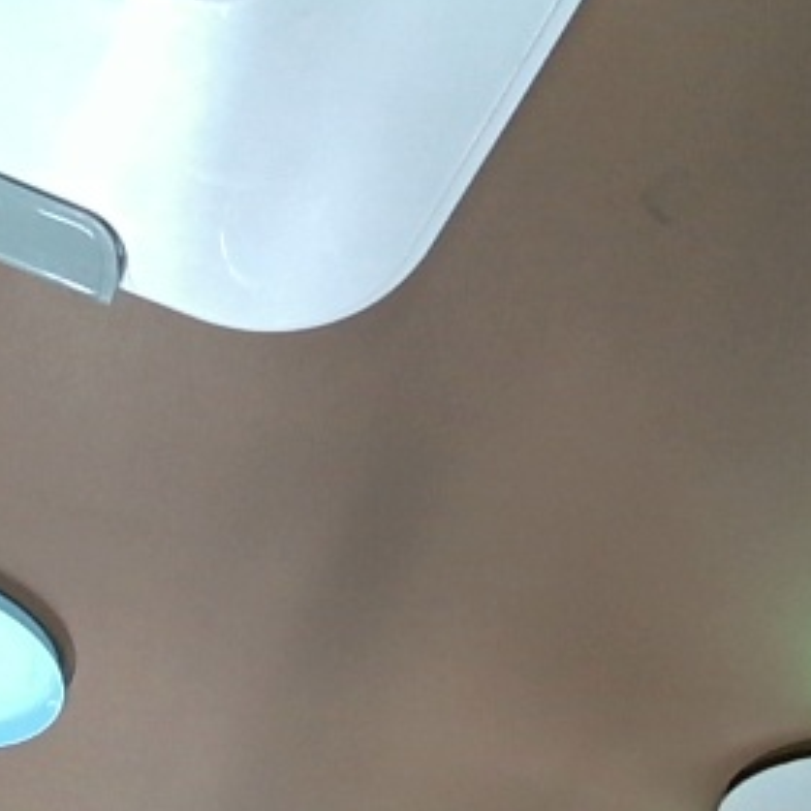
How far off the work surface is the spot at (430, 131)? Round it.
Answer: Approx. 15 cm.
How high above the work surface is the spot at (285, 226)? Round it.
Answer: Approx. 15 cm.
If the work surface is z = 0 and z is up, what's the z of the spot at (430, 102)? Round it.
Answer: Approx. 15 cm.
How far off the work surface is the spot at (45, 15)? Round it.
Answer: Approx. 15 cm.
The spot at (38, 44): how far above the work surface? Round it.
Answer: Approx. 15 cm.
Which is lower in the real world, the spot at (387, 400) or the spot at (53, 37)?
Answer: The spot at (387, 400).
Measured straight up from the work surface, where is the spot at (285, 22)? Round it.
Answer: Approx. 15 cm.
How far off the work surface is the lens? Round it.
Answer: Approx. 47 cm.
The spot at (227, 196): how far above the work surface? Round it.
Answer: Approx. 15 cm.
